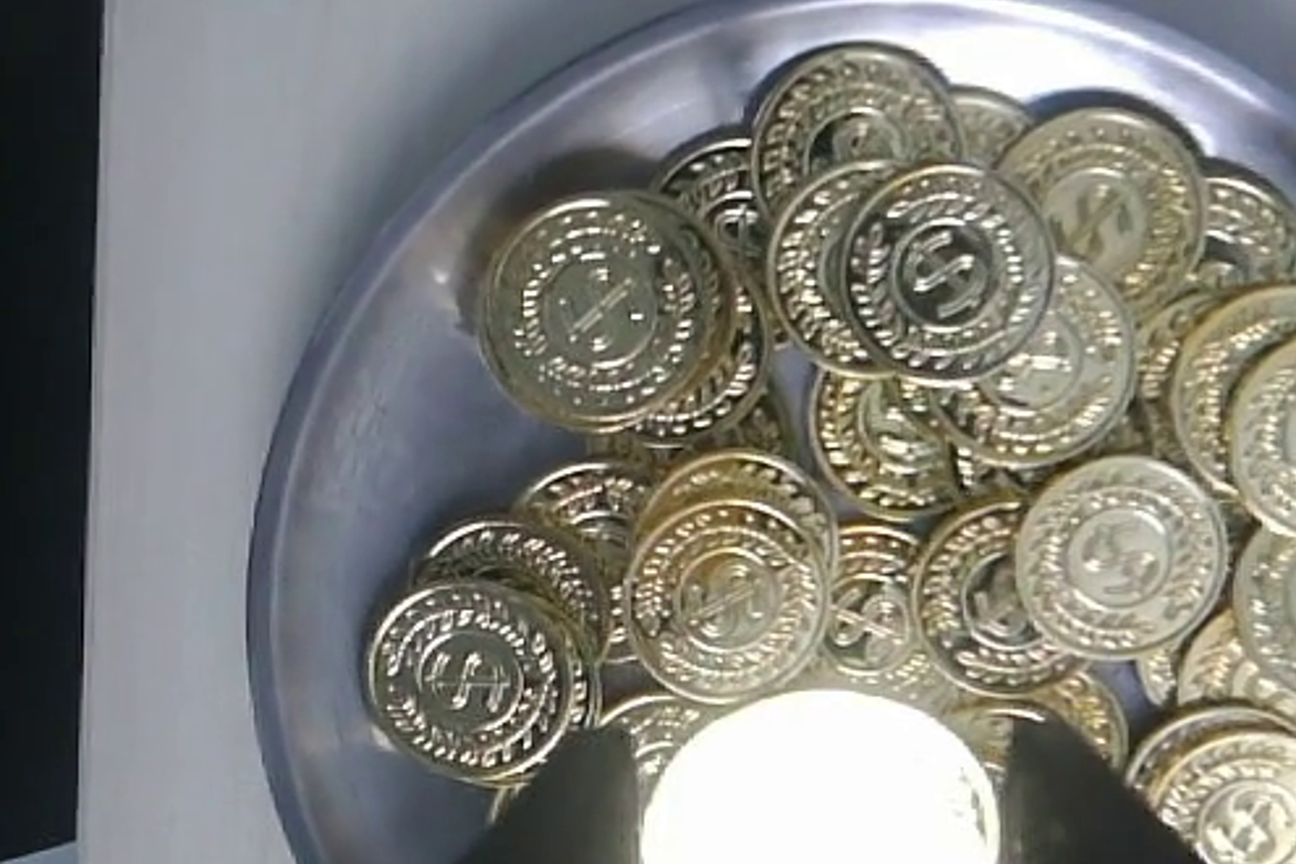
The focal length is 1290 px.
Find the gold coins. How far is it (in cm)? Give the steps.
Position in the image: (1116, 548)
Edge pixels: (1018, 594), (1222, 518)
Apparent size = √((1222 − 1018)² + (594 − 518)²) = 218 px
Real size ≈ 3.5 cm
Distance = focal length × real size / apparent size = 1290 × 3.5 / 218 = 20.7 cm
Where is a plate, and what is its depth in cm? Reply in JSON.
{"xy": [357, 428], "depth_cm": 20.6}
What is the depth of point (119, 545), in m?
0.214
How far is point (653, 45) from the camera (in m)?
0.196
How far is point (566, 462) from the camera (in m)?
0.210
